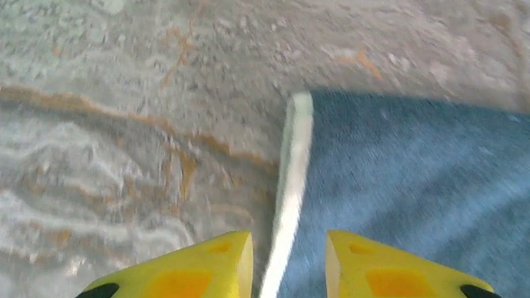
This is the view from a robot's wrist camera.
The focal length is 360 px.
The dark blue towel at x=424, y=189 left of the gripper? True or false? False
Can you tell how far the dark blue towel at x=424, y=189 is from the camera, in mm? 139 millimeters
